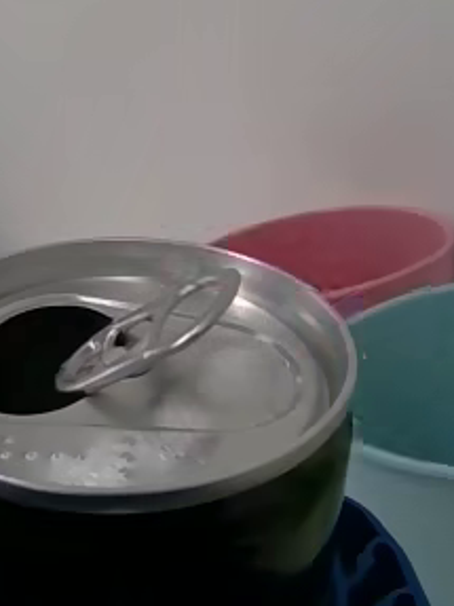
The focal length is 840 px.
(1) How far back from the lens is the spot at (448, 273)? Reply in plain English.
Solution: The distance between the camera and the spot at (448, 273) comes out to 0.473 meters.
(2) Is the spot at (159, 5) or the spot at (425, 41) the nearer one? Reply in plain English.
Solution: Comparing how far the spot at (159, 5) and the spot at (425, 41) are from the camera, the nearer is the spot at (425, 41).
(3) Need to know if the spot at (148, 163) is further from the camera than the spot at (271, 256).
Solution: yep
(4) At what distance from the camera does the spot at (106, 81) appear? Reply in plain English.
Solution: Along the camera's viewing axis, the spot at (106, 81) is 0.764 meters out.
